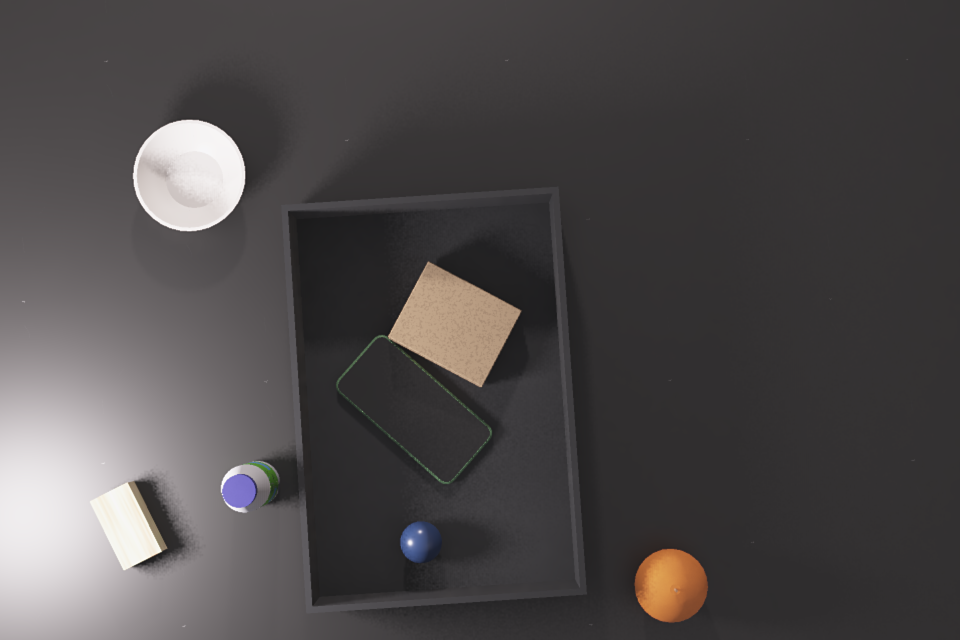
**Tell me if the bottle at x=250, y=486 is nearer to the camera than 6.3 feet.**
yes

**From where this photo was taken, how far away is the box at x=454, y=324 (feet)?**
5.0 feet

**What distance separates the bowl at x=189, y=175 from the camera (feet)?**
5.2 feet

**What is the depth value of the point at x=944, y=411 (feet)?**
5.2 feet

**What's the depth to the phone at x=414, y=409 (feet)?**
5.1 feet

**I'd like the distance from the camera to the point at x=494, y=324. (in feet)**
5.1 feet

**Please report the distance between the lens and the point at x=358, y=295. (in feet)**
5.2 feet

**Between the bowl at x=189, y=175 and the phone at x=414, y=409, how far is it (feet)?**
1.0 feet

